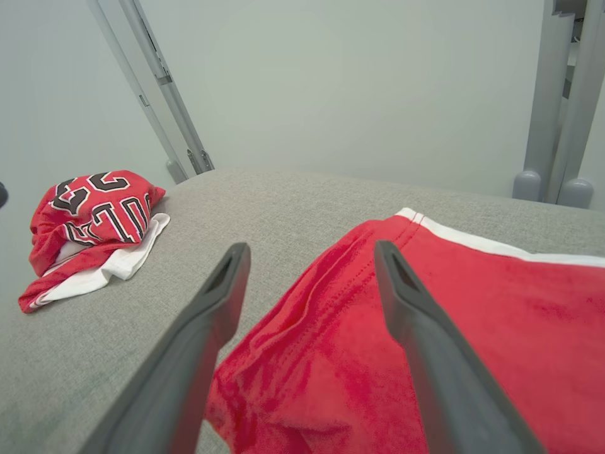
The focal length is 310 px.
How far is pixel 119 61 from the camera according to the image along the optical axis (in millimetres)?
899

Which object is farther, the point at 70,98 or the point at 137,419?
the point at 70,98

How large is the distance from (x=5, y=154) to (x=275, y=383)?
3.100 ft

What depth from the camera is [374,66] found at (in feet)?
1.893

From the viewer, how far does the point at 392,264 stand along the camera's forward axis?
0.094 m

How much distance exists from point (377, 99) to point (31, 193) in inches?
34.04

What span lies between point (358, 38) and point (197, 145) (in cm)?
76.0

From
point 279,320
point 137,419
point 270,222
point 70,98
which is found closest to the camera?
point 137,419

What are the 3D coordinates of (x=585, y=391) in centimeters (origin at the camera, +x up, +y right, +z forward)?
(-5.4, 9.3, 9.9)

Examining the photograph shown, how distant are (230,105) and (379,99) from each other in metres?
0.483

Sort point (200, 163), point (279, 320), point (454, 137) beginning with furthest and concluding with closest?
point (200, 163) > point (454, 137) > point (279, 320)

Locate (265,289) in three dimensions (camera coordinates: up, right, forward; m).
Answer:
(-0.049, -0.029, 0.246)

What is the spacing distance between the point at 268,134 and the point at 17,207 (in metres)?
0.659

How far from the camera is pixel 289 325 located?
13.9 centimetres

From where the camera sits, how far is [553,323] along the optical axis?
122 millimetres

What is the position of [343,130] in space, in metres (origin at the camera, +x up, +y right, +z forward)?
(0.217, 0.093, 0.706)

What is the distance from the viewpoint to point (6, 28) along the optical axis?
68.2 cm

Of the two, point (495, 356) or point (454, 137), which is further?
point (454, 137)

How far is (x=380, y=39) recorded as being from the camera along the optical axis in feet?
1.779

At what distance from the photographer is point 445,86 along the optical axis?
1.700 ft

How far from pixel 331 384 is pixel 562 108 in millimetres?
530

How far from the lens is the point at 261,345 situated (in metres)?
0.135
